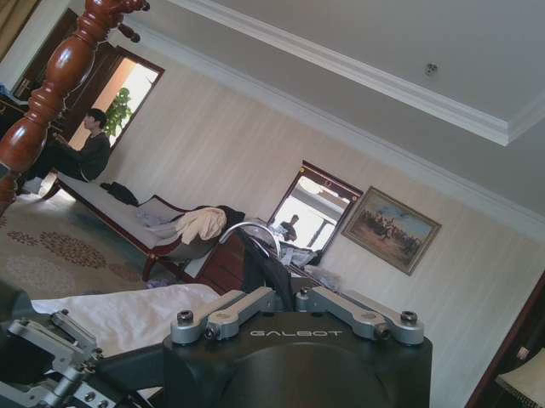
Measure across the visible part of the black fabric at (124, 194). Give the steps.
True size ≈ 45.6 cm
Endpoints: (107, 183), (138, 204)
Apparent size = √((138 − 107)² + (204 − 183)²) = 37 px
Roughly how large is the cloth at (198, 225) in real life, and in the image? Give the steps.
True size ≈ 47.4 cm
Endpoints: (177, 231), (225, 219)
Apparent size = √((225 − 177)² + (231 − 219)²) = 49 px
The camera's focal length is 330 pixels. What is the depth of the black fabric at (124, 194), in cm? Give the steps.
Depth = focal length × true size ÷ apparent size = 330 × 45.6 ÷ 37 = 406.7 cm
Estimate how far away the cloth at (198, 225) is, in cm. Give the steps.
Depth = focal length × true size ÷ apparent size = 330 × 47.4 ÷ 49 = 319.2 cm
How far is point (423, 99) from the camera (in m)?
2.648
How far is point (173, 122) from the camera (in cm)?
437.9
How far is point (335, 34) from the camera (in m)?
2.623
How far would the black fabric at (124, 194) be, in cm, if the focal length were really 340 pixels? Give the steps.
Depth = focal length × true size ÷ apparent size = 340 × 45.6 ÷ 37 = 419.0 cm
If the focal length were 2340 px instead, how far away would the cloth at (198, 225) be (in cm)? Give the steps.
Depth = focal length × true size ÷ apparent size = 2340 × 47.4 ÷ 49 = 2263.6 cm
